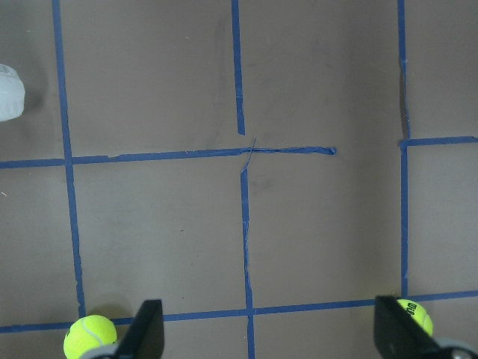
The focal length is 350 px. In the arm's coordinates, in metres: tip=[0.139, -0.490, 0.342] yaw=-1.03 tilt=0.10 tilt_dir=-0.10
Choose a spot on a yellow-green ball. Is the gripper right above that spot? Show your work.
Yellow-green ball: pixel (92, 332)
Where the gripper would land: (236, 216)
Offset right in the picture ≈ -0.195 m
Offset up in the picture ≈ -0.143 m
Picture right, in the arm's axes = (cos(yaw), sin(yaw)) = (cos(-1.03), sin(-1.03)) = (0.515, -0.857)
Picture up, in the arm's axes = (-sin(yaw), cos(yaw)) = (0.857, 0.515)
Move = offset right × picture right + offset up × picture up = -0.195 × (0.515, -0.857) + (-0.143) × (0.857, 0.515) = (-0.223, 0.093) m
Goal = tip + move = (0.139, -0.490) + (-0.223, 0.093) = (-0.084, -0.397) m
Length of the move = √((-0.223)² + 0.093²) = 0.242 m
Lined up (within 0.02 m)? 0.242 ≥ 0.02, so no
